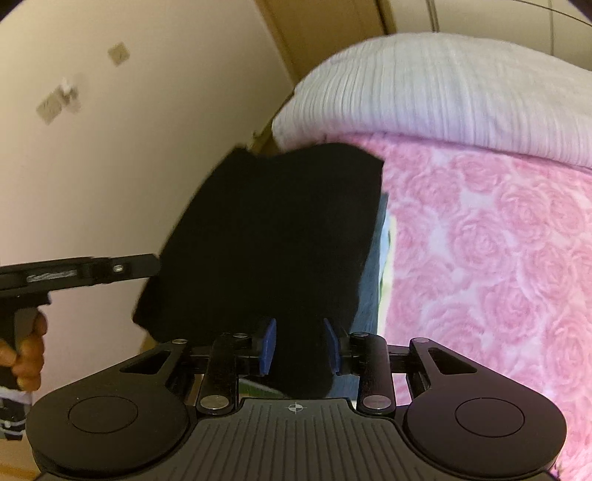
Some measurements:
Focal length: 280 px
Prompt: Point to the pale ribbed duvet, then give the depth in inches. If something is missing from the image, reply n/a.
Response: (444, 92), 18in

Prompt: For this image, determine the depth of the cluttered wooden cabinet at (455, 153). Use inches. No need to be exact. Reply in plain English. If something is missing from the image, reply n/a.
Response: n/a

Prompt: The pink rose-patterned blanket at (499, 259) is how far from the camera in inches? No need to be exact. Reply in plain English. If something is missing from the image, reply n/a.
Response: The distance between the lens and the pink rose-patterned blanket at (499, 259) is 15in.

